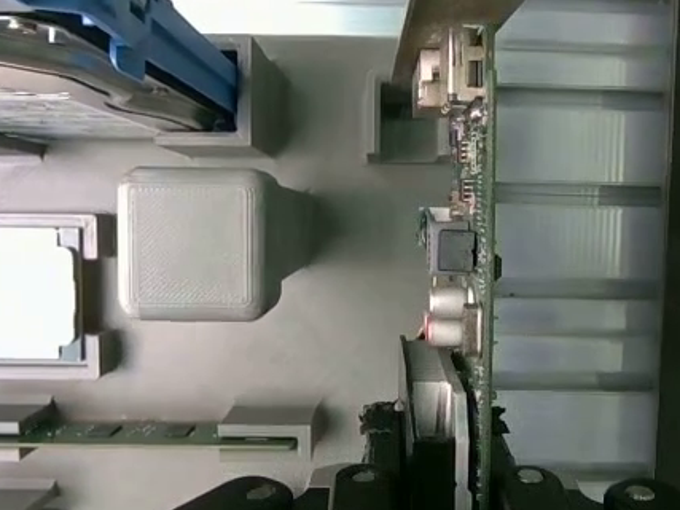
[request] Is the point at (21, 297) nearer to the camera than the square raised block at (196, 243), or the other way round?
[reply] the square raised block
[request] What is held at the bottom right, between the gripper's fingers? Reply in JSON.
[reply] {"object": "circuit board"}
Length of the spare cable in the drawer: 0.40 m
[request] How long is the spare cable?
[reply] 0.40 m
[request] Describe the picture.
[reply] A gripper holds a circuit board on edge above a grey surface with holders containing computer parts and a rounded square block.
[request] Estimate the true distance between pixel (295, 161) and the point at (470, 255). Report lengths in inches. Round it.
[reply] approximately 6 inches
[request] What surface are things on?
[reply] They are on a flat, plain grey surface.
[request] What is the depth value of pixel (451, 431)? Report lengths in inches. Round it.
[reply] approximately 5 inches
